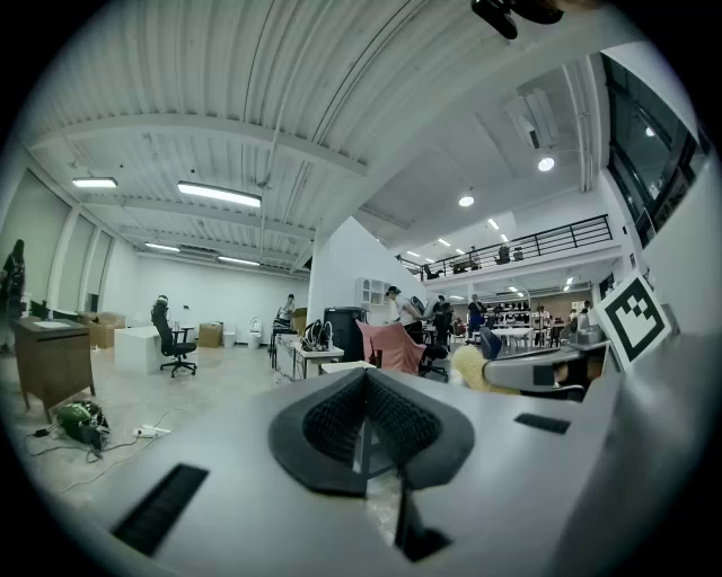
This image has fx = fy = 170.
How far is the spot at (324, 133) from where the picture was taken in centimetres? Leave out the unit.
129
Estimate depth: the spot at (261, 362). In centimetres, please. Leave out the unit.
331
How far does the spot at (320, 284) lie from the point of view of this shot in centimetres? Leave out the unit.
282
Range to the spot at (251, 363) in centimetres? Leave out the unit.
312
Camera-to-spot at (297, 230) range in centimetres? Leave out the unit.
302
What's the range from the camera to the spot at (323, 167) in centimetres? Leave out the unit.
172
